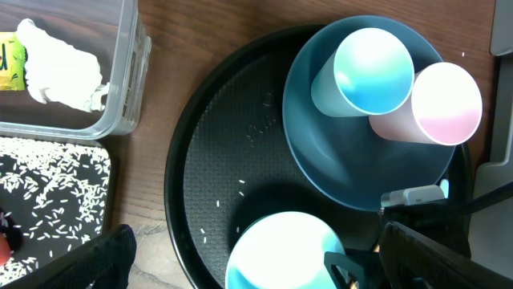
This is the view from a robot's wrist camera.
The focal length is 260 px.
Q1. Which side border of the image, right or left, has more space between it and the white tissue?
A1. Right.

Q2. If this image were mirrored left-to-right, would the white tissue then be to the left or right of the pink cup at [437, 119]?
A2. Right.

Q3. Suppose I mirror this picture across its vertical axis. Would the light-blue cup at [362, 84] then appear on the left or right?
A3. Left.

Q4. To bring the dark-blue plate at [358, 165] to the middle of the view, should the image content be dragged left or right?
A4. Left.

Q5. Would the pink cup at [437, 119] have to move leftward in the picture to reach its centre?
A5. Yes.

